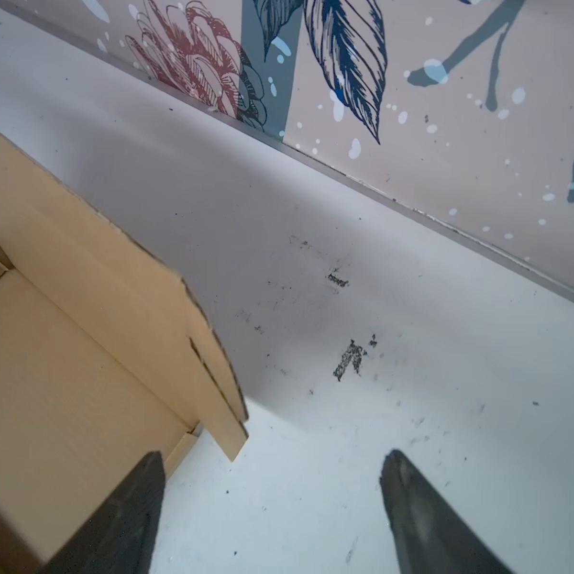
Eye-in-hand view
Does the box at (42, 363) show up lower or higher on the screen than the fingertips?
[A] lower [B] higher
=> B
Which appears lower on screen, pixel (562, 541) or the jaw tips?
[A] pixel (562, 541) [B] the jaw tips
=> A
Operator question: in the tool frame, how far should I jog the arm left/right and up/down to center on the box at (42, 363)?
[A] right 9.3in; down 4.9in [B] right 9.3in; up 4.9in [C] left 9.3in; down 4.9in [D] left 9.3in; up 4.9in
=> C
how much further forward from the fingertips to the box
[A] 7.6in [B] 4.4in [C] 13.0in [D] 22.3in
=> A
